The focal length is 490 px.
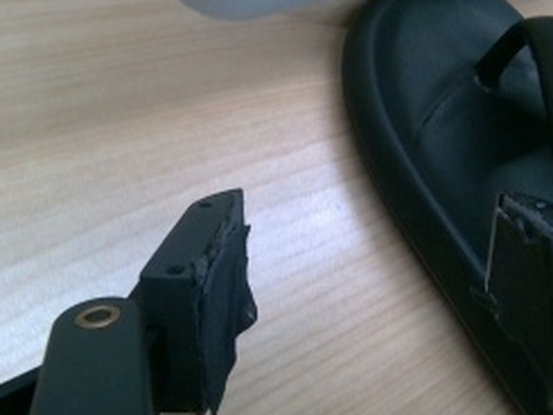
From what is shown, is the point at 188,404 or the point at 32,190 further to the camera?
the point at 32,190

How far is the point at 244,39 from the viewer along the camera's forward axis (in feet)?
0.667

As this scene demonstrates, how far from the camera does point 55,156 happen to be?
16.6 centimetres

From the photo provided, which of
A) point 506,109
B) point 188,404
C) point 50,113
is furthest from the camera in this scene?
point 506,109

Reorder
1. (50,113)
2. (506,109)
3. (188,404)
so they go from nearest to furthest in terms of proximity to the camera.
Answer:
1. (188,404)
2. (50,113)
3. (506,109)

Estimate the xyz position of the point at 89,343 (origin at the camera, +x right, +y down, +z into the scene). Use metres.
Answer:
(-0.024, 0.018, 0.066)

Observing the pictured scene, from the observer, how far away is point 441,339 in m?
0.167

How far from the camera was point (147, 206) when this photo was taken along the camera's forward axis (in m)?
0.166

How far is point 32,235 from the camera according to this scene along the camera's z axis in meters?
0.154

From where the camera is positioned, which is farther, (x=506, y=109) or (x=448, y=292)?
(x=506, y=109)

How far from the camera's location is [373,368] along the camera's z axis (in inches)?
6.22

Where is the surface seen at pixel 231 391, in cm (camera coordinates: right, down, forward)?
(-1.3, 5.5, 14.7)

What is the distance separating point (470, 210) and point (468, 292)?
3.0cm

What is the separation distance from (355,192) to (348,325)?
5.1cm

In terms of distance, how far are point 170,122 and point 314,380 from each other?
0.336ft

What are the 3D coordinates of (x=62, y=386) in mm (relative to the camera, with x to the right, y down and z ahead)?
(-25, 21, 59)

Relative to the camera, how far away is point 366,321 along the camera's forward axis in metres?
0.164

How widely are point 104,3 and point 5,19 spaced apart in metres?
0.035

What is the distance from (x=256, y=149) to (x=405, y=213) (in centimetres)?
5.9

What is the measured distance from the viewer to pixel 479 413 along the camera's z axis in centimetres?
15.9

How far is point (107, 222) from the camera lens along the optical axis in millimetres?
161

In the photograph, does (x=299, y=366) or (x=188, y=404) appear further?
(x=299, y=366)

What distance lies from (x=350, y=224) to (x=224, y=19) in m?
0.100
